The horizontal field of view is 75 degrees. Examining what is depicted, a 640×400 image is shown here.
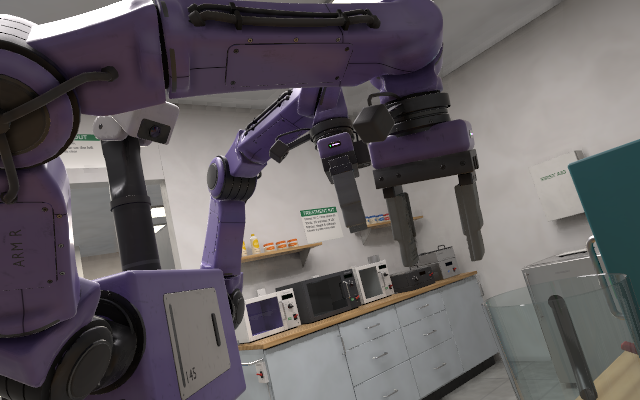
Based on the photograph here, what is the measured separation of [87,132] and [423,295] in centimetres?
277.2

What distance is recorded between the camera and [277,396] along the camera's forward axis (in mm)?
2435

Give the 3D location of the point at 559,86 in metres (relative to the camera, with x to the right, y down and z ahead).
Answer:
(1.890, -0.896, 3.314)

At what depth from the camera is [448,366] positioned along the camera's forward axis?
3.35 m

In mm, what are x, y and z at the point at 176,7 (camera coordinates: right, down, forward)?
(-105, -141, 308)

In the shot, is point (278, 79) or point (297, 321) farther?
point (297, 321)

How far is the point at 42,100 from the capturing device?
267mm

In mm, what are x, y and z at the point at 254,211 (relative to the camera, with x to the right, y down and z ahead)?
(-533, 94, 3417)

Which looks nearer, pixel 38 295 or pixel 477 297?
pixel 38 295

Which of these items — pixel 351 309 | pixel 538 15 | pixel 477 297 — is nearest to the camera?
pixel 351 309

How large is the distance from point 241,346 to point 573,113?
9.823 feet

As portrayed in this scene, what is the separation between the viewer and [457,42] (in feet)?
11.42

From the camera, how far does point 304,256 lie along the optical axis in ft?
11.48

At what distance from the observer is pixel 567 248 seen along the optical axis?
3362 mm

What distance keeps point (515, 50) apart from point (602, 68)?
0.70 m

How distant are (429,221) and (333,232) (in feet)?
3.75

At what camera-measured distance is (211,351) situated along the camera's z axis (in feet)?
2.30

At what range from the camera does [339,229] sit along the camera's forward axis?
3.90 meters

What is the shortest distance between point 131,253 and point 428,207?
394.6 cm

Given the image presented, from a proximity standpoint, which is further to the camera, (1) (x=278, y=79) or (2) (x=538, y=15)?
(2) (x=538, y=15)

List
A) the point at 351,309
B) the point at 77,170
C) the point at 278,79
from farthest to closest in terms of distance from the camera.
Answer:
1. the point at 351,309
2. the point at 77,170
3. the point at 278,79

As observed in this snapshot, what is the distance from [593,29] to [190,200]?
3241 mm

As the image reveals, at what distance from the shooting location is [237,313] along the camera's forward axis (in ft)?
2.96
